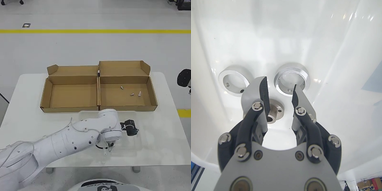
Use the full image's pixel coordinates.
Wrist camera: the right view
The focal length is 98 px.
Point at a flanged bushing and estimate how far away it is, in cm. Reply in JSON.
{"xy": [276, 111], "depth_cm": 17.9}
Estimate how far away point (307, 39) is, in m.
0.112
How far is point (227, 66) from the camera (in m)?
0.145
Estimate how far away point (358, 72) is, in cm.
12.8
